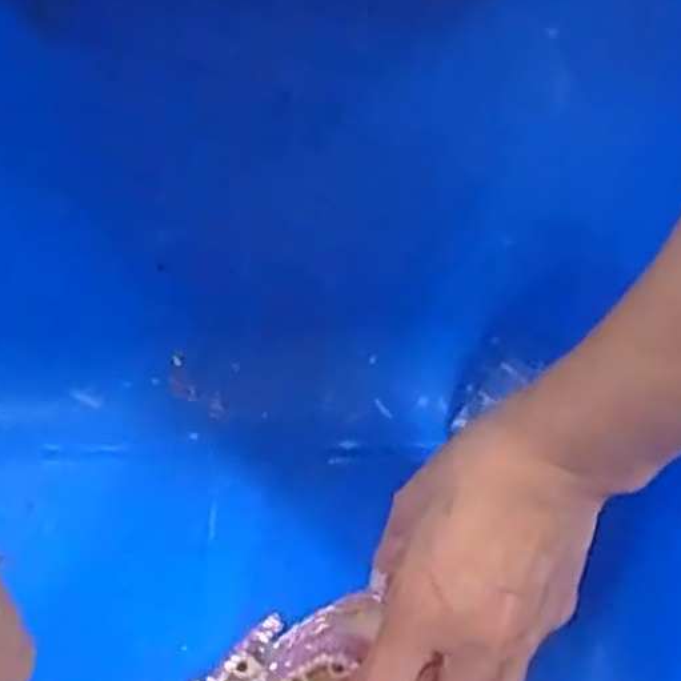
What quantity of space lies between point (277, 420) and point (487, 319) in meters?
0.105

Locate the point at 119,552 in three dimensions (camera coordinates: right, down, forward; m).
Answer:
(-0.096, 0.092, 0.393)

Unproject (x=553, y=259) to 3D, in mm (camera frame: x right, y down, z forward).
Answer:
(88, -33, 378)

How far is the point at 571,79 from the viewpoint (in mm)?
338

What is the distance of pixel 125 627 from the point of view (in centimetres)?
37.6

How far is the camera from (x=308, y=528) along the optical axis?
0.395 m

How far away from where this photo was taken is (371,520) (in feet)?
1.297

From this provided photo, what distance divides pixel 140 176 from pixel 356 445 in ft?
0.490

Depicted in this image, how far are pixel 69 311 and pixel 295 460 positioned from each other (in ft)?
0.388

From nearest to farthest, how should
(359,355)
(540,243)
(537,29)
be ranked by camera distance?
(537,29), (540,243), (359,355)

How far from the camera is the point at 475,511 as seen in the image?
0.305 metres

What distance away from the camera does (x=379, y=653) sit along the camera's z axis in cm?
30.2

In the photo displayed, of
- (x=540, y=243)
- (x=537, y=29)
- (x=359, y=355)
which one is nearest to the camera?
(x=537, y=29)

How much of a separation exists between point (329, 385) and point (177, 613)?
0.394ft

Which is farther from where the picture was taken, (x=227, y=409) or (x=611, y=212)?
(x=227, y=409)

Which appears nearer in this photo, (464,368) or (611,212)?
(611,212)

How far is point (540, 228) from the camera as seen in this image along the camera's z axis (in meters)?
0.373

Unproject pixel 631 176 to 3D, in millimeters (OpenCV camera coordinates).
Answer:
(110, -61, 350)

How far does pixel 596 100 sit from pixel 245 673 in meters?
0.253

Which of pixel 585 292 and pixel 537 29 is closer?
pixel 537 29

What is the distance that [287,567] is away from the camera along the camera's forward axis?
0.387 meters

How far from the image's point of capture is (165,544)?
0.393 meters

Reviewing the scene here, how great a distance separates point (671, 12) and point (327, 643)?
25.4 cm
